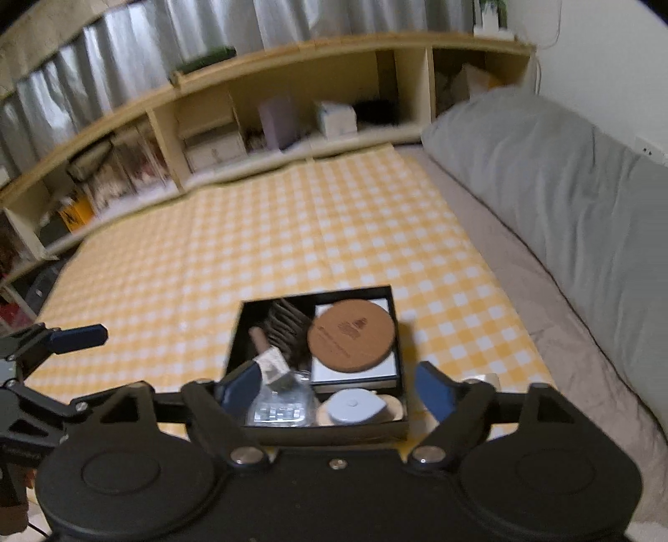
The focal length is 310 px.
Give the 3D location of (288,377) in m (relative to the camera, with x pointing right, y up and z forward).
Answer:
(-0.057, -0.098, 0.324)

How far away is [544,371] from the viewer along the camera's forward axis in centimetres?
31.6

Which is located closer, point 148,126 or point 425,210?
point 425,210

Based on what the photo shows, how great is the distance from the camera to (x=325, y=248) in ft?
1.713

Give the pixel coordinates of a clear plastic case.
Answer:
[279,406]

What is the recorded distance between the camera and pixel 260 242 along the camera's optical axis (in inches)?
22.03

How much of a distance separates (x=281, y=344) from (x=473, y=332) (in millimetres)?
244

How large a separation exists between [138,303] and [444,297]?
1.758 ft

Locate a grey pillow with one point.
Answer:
(555, 175)

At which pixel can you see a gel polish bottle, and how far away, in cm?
(274,363), 32.7 cm

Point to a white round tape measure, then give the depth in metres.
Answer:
[354, 406], 0.286 metres

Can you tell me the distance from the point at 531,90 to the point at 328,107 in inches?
23.81

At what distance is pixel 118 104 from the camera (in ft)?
2.266

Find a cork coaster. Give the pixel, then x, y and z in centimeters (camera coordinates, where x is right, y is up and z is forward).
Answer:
(350, 331), at (1.1, -4.8, 34.0)

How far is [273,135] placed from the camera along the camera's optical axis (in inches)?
29.15

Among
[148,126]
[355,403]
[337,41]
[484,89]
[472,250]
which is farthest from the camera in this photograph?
[484,89]

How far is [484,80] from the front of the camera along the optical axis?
2.340 feet

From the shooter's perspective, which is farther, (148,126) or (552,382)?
(148,126)

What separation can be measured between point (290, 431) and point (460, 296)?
0.291 m

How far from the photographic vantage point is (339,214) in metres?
0.575

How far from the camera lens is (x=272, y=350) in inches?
13.35

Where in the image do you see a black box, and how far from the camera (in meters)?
(235, 346), 0.355 meters

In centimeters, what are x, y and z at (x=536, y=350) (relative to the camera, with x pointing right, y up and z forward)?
(25.4, -8.1, 33.9)
